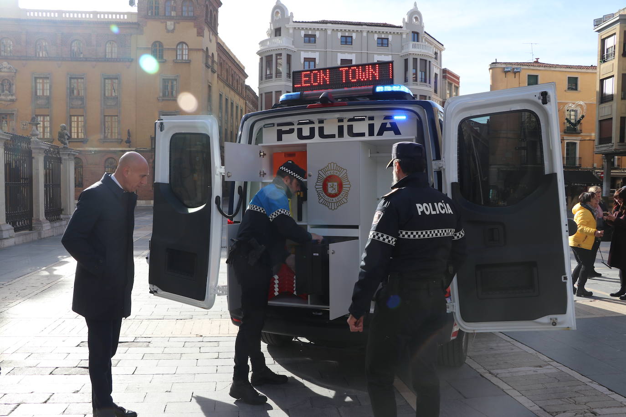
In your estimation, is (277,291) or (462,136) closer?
(462,136)

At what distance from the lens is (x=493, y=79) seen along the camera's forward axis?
53281 mm

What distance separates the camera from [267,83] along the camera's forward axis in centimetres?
5344

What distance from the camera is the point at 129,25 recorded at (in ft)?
142

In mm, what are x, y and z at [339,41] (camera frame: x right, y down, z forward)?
(2724, -17066, 56781)

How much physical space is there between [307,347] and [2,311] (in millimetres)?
3973

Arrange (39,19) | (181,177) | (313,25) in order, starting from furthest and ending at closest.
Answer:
(313,25) → (39,19) → (181,177)

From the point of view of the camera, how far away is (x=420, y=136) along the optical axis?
15.5 feet

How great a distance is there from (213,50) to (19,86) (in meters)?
15.9

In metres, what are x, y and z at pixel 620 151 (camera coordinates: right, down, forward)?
(22.54, -4.19, 40.75)

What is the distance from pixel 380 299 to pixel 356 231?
2.18 m

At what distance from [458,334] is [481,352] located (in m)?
1.13

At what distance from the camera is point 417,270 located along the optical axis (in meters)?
3.20

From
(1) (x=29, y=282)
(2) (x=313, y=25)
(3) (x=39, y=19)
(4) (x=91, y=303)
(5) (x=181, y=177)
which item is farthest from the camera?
(2) (x=313, y=25)

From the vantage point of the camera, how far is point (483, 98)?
13.2 feet

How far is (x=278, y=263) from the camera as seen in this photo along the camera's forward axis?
4.46 metres

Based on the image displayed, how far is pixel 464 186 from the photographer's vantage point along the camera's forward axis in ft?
13.5

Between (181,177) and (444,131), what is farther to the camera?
(181,177)

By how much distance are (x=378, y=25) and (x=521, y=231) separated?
57.1m

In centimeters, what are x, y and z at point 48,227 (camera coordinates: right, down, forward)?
(-799, 59, 1681)

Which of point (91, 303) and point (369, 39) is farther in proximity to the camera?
point (369, 39)

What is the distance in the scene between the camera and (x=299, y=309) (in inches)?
184

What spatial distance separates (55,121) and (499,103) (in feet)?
150
